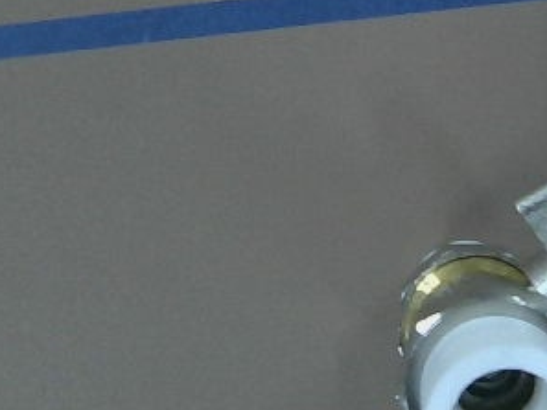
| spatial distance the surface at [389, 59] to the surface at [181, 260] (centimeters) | 8.6 |
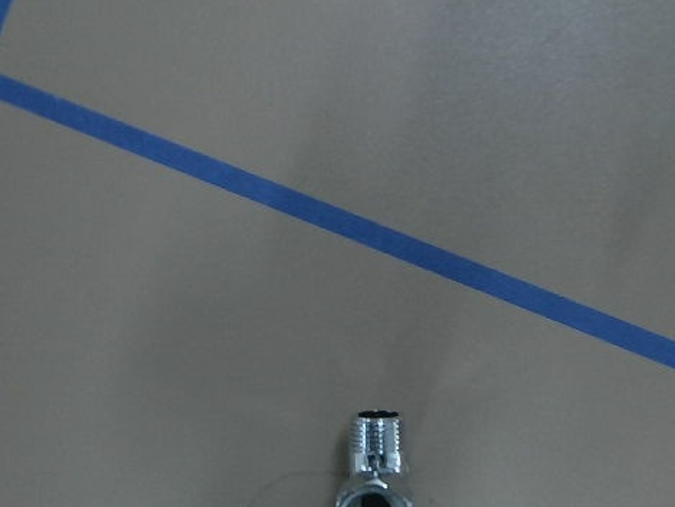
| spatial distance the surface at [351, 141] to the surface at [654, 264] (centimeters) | 12.8 |
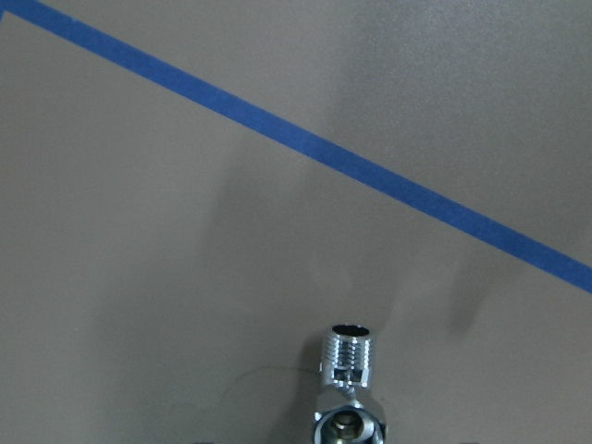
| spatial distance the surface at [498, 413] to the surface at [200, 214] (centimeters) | 16.4 |
